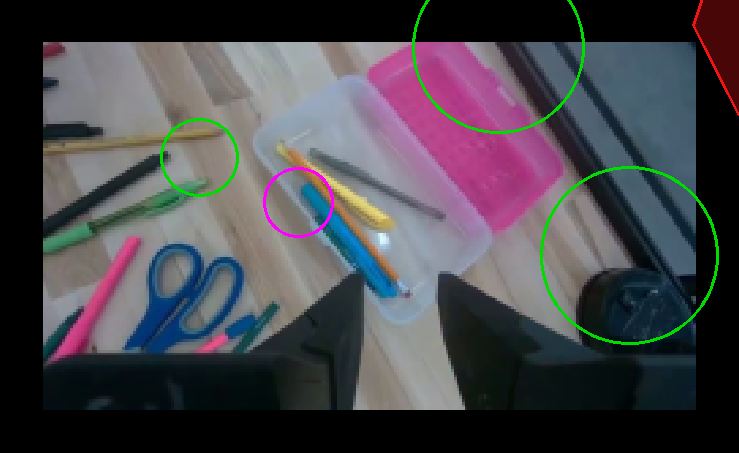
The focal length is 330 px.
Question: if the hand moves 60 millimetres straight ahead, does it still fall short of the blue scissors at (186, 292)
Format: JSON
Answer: {"estimate": true}

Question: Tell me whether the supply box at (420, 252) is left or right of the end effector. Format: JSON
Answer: {"estimate": "right"}

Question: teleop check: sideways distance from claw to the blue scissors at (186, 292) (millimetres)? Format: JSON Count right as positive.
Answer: {"right_mm": -163}

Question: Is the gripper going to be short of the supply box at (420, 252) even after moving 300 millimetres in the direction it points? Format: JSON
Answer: {"estimate": false}

